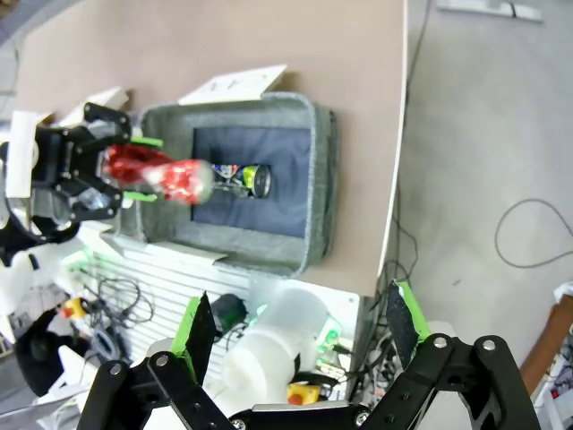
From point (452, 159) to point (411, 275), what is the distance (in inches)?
18.64

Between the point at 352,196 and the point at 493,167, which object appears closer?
the point at 352,196

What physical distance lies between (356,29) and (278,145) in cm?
20.8

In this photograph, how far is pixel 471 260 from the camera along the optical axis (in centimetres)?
108.5

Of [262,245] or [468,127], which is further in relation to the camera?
[468,127]

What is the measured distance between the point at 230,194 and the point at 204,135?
3.93 inches

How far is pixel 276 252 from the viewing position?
0.44 m

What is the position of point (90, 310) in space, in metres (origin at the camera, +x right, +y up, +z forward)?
(-0.628, -0.283, 0.926)

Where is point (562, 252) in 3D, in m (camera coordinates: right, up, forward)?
(1.059, -0.103, 0.893)

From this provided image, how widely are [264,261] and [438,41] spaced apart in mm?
1119

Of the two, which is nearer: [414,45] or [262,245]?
[262,245]

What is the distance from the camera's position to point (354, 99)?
420 mm

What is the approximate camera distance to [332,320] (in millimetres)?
567

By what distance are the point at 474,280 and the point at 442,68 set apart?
0.81 m

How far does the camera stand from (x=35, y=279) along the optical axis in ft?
2.65

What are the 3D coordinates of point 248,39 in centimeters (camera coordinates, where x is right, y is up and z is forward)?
(-5.2, 29.4, 46.1)

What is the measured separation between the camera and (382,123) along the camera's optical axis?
0.41m

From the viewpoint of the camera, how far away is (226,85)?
39.2 centimetres

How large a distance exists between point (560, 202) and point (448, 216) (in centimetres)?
46.3

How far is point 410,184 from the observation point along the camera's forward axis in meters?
1.16

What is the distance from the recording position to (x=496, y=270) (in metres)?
1.04
